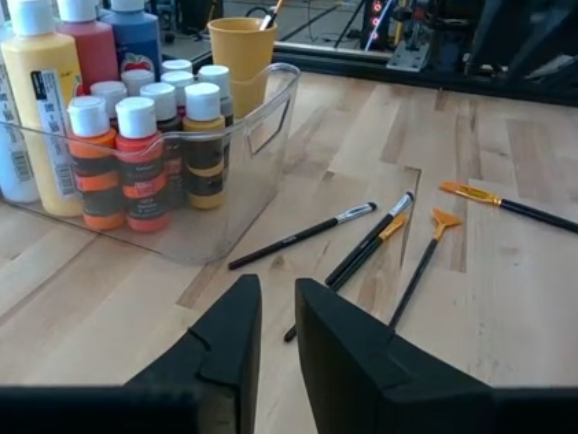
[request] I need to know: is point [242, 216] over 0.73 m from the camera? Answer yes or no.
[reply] no
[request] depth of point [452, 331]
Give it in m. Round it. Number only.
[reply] 0.29
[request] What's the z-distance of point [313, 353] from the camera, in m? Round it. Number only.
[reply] 0.09
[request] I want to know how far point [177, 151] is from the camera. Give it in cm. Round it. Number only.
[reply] 32
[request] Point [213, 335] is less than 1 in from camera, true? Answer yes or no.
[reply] no
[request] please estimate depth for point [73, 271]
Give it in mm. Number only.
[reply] 300
